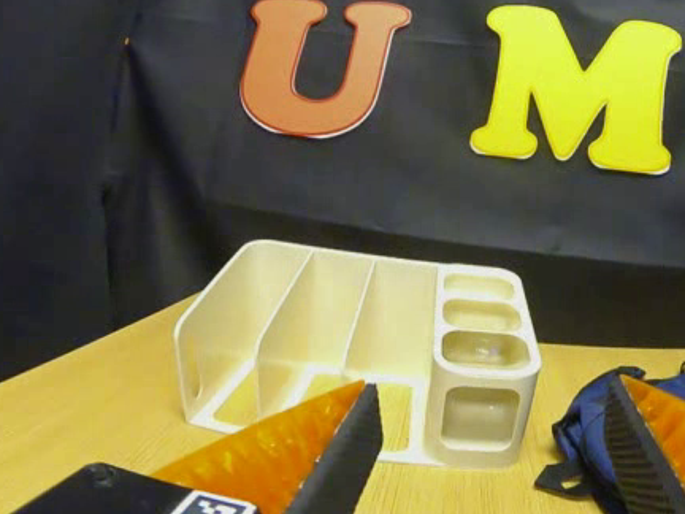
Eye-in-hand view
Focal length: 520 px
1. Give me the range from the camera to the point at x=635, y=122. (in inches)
Around 26.5 in.
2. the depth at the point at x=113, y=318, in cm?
I'd say 101.6 cm.
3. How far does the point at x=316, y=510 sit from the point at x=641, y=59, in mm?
The distance is about 856 mm.
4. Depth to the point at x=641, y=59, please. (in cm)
Estimated at 65.3 cm.
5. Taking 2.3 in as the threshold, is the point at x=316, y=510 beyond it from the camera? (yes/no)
yes
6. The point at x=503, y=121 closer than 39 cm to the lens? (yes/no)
no
